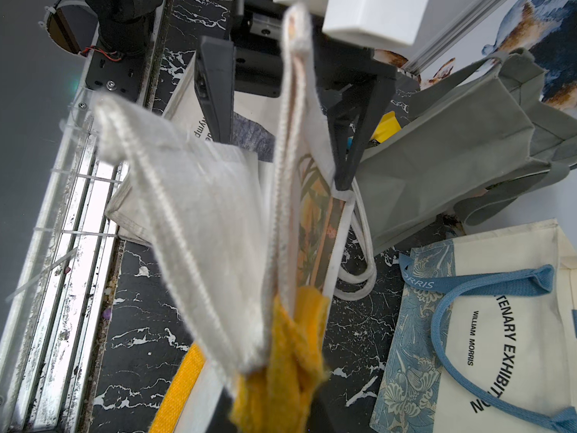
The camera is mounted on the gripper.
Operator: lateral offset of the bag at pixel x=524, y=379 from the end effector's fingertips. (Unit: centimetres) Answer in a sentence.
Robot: The lateral offset of the bag at pixel x=524, y=379 from the gripper fingertips is 29.4 cm right.
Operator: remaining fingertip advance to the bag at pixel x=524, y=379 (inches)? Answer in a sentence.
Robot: Only counting the approach direction, the bag at pixel x=524, y=379 is forward of the fingertip plane by 5.0 in.
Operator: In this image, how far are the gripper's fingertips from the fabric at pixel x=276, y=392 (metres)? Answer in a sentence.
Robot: The separation between the fingertips and the fabric at pixel x=276, y=392 measures 0.035 m.
